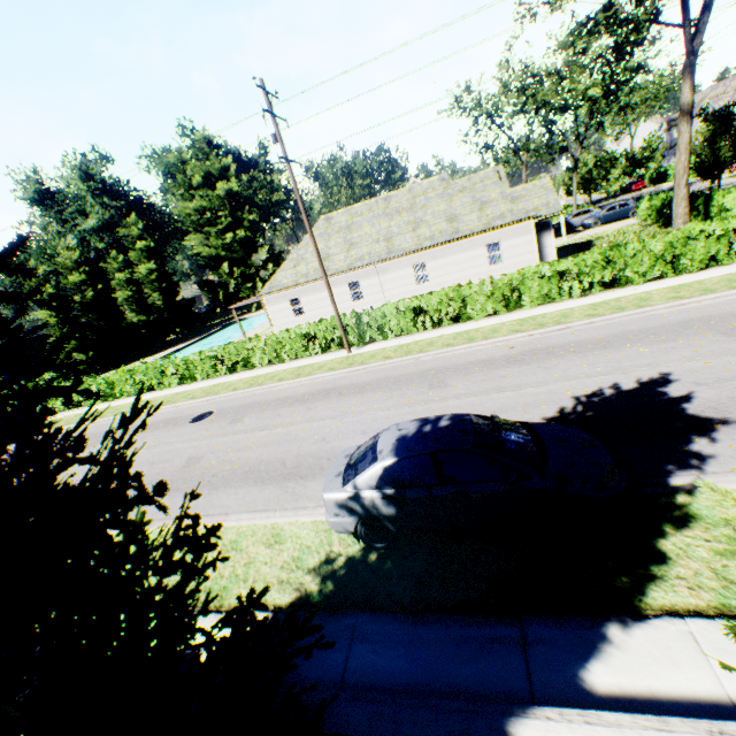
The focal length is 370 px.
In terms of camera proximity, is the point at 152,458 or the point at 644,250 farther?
the point at 644,250

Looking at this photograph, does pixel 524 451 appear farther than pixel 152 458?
No

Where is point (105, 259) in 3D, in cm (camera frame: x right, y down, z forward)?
(-4097, -1694, 5738)

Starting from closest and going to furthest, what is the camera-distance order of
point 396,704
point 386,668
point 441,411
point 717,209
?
point 396,704, point 386,668, point 441,411, point 717,209

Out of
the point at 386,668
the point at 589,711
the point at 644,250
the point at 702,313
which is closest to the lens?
the point at 589,711

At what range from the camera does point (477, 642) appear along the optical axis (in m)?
4.57

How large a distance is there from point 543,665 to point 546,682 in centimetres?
17

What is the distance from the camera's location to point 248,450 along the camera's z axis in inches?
462

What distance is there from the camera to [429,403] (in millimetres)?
11133

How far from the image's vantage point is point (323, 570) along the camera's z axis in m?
6.28

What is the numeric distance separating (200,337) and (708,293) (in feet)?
148

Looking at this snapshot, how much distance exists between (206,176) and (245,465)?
52536 mm

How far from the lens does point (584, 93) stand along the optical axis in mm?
33750

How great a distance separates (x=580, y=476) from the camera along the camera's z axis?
533 centimetres

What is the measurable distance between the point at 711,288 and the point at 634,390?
7.74 meters

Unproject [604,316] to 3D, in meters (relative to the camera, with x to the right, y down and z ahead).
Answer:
(8.48, -1.84, 13.21)

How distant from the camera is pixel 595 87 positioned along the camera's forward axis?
108ft

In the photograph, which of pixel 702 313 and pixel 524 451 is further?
pixel 702 313

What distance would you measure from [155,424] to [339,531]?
14.2 meters

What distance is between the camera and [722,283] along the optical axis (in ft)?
42.3

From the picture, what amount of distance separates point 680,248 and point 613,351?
7672mm

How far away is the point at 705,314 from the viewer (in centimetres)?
1131

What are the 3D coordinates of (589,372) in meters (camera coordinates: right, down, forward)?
(6.07, 0.11, 10.09)
